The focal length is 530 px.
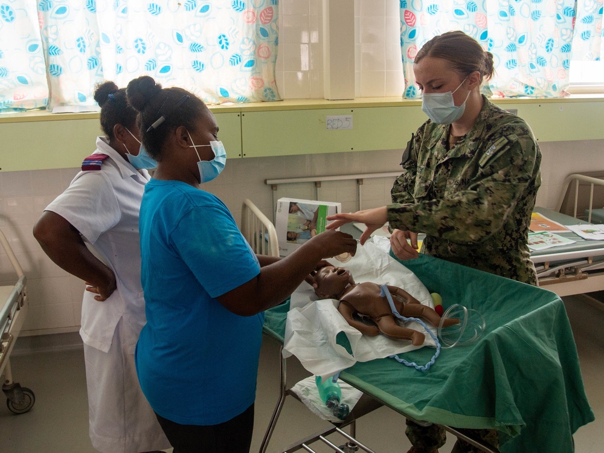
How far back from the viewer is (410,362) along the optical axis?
56.3 inches

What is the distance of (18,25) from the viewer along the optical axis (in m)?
2.80

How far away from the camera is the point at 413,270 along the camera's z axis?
190 centimetres

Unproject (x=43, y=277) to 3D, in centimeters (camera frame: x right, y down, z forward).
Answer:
(-159, 31, 325)

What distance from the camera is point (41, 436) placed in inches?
103

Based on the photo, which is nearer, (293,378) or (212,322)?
(212,322)

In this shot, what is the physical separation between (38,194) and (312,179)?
1.66m

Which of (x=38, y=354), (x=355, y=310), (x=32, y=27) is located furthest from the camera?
(x=38, y=354)

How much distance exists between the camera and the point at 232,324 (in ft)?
4.41

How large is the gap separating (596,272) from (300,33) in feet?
7.45

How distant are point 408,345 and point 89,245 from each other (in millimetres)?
1174

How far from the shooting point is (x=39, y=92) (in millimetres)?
2910

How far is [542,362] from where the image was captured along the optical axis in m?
1.26

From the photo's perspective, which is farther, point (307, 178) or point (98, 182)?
point (307, 178)

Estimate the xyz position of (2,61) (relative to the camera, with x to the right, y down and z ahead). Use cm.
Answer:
(-160, -89, 284)

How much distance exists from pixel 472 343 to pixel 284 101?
2.18 m

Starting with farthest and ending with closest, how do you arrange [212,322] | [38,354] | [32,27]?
[38,354], [32,27], [212,322]

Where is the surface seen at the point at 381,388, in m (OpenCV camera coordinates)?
(0.20, 0.40, 1.32)

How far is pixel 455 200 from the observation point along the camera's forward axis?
1.61 m

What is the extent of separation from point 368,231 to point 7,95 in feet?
7.33

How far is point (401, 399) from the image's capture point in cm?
127

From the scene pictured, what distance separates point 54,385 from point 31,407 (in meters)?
0.24

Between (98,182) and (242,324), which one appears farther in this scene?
(98,182)
